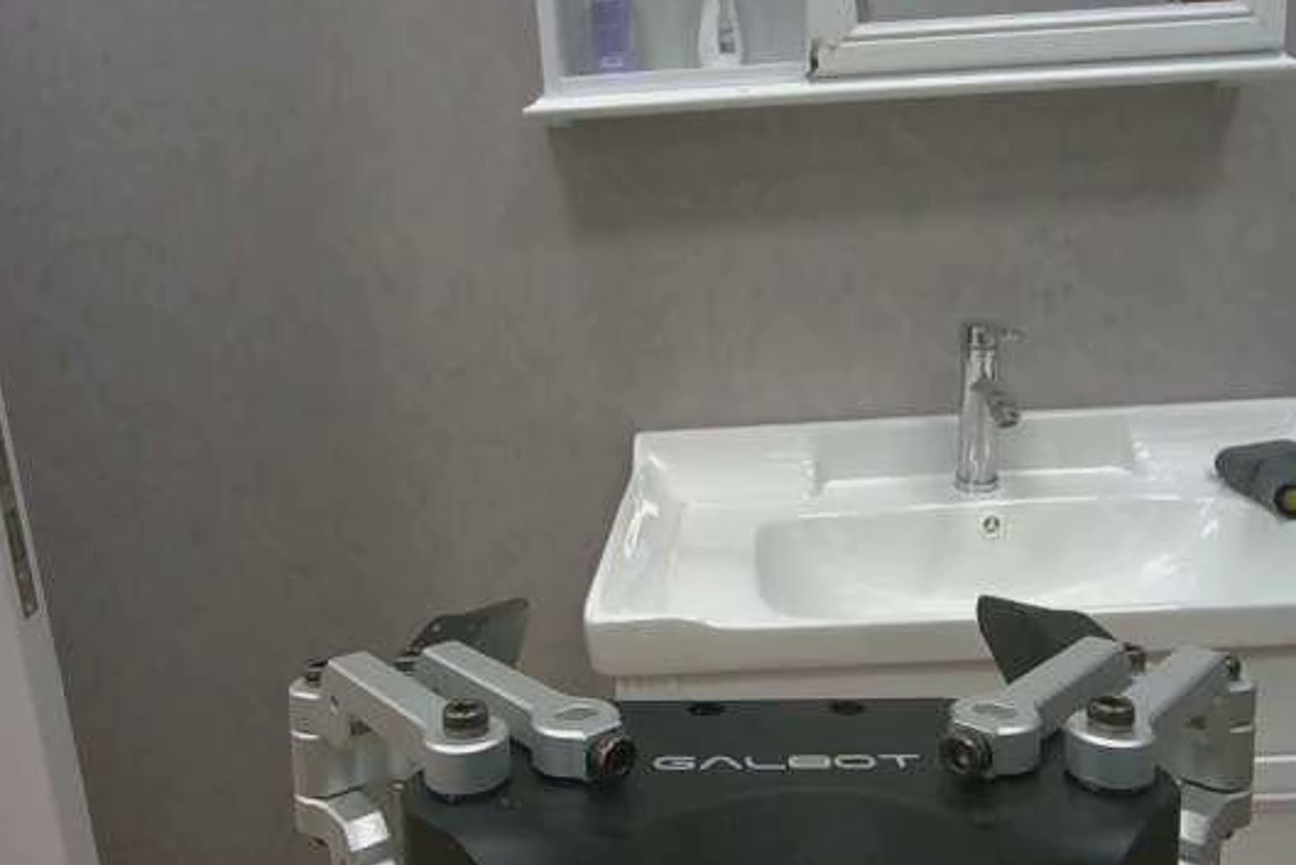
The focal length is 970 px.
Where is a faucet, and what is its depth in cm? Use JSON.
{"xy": [986, 412], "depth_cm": 108.1}
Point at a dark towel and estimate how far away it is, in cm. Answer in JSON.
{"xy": [1292, 479], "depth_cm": 96.7}
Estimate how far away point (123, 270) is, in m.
1.160
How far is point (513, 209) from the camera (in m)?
1.131
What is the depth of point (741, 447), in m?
1.154
